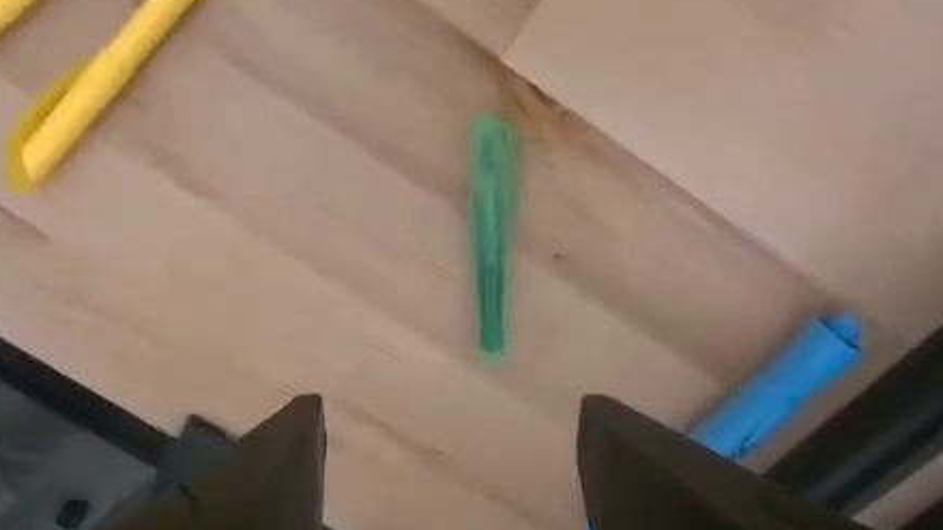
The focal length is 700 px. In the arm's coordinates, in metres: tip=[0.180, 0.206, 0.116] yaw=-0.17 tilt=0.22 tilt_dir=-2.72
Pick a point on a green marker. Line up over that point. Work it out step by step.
Green marker: at (492, 234)
Spot straight below the gripper: (496, 186)
Gap right in the picture: about 0.000 m
Gap up in the picture: about -0.015 m
Picture right, in the arm's axes = (cos(yaw), sin(yaw)) = (cos(-0.17), sin(-0.17)) = (0.986, -0.169)
Picture up, in the arm's axes = (-sin(yaw), cos(yaw)) = (0.169, 0.986)
Move = gap right * picture right + gap up * picture up = 0.000 * (0.986, -0.169) + (-0.015) * (0.169, 0.986) = (-0.003, -0.015) m
New position = tip + move = (0.180, 0.206) + (-0.003, -0.015) = (0.177, 0.191) m
Distance to move = sqrt((-0.003)^2 + (-0.015)^2) = 0.015 m
Lined up before moving (within 0.02 m)? 0.015 < 0.02, so yes
